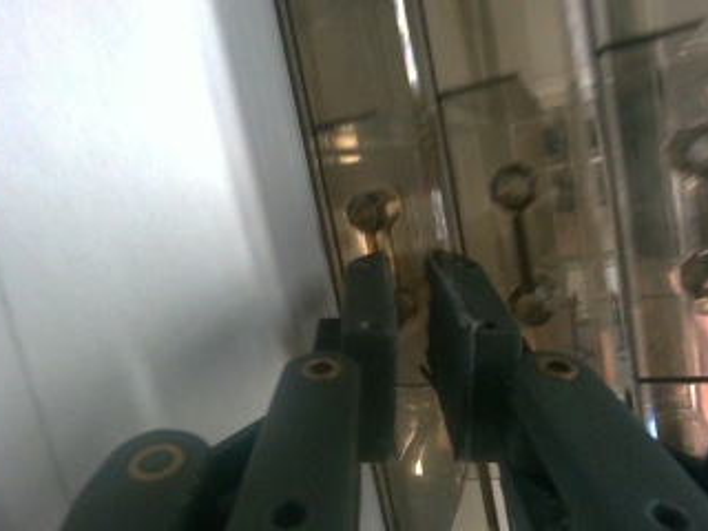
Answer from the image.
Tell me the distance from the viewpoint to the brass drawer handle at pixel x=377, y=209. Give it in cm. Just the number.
9.8

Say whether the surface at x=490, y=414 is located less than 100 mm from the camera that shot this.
Yes

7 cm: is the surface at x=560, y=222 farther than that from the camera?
Yes

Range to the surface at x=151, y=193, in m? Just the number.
0.082

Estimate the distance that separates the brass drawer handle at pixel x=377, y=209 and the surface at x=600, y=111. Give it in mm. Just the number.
50

